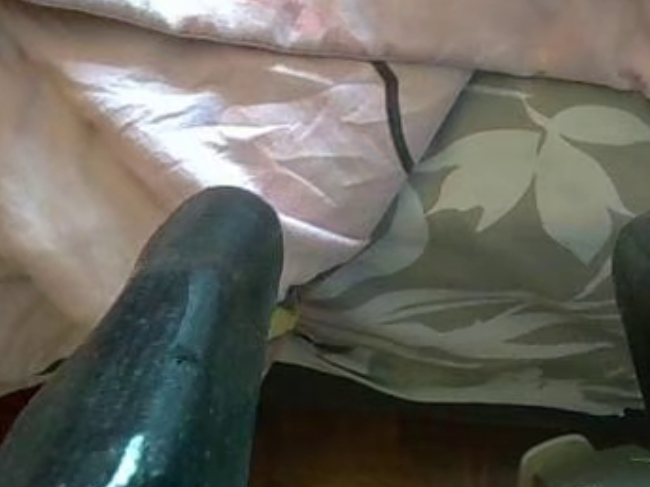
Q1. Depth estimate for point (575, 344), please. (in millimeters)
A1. 338 millimeters

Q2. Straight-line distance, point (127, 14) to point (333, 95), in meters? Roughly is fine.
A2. 0.06 meters

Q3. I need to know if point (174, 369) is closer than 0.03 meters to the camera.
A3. no

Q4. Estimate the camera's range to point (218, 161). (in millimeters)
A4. 231 millimeters

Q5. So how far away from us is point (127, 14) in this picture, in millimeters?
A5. 223 millimeters

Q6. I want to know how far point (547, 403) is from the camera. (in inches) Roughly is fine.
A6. 16 inches

